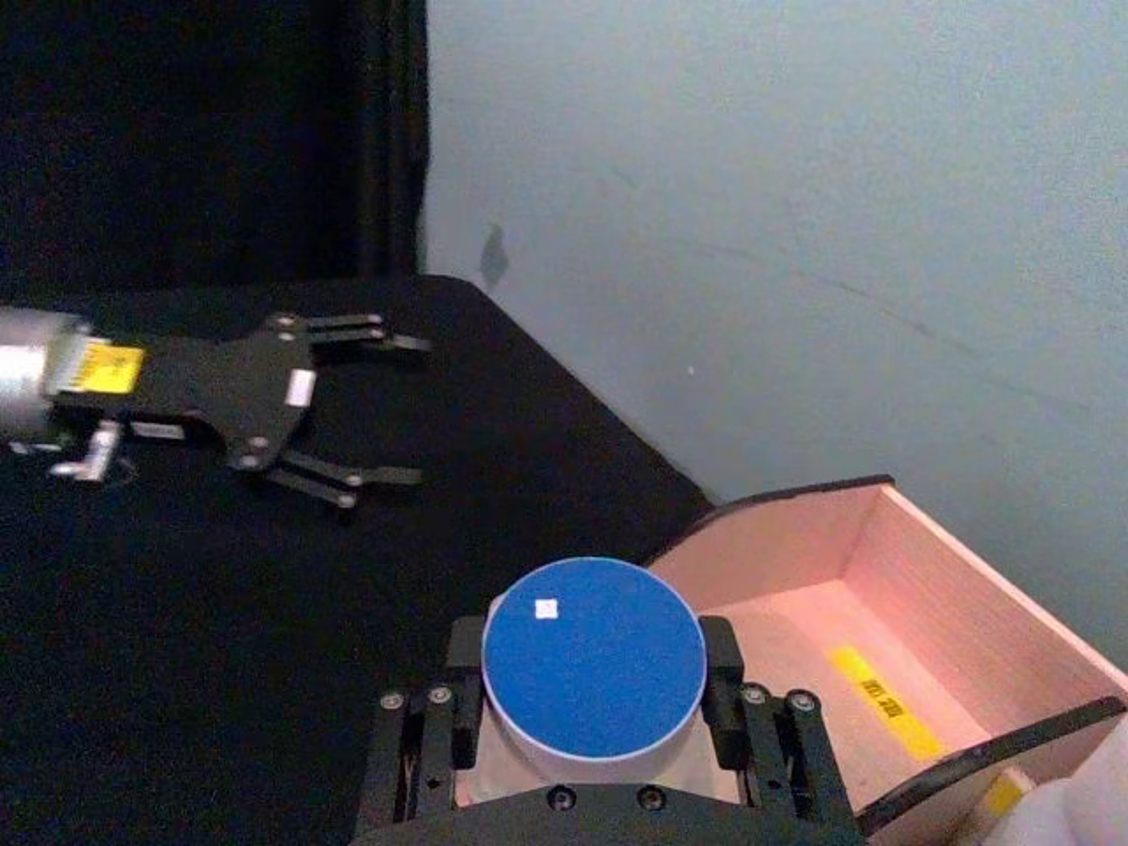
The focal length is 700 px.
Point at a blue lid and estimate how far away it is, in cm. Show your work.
Location: (593, 647)
Edge pixels: (483, 658), (705, 658)
Size in pixels = 705 − 483 = 222 px
Physical size ≈ 4.5 cm
Distance from the camera = focal length × physical size ÷ size in pixels = 700 × 4.5 ÷ 222 = 14.2 cm
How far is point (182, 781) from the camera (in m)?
0.289
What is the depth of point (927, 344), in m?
0.342
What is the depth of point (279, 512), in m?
0.442
